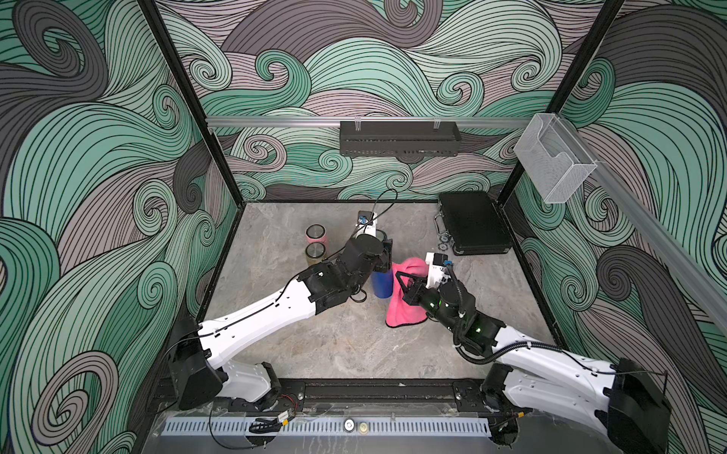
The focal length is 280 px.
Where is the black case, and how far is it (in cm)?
(472, 232), 107.0 cm
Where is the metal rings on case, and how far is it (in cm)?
(442, 226), 114.8 cm
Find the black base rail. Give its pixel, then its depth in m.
(293, 394), 0.745 m
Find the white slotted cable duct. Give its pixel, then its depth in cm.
(428, 426), 70.8 cm
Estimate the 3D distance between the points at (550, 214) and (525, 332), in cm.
41.7
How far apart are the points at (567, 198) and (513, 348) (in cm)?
56.1
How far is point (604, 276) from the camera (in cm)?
76.4
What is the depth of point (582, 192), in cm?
83.6
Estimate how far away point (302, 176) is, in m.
1.21
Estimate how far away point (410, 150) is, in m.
0.93
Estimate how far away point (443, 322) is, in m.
0.63
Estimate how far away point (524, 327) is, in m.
0.88
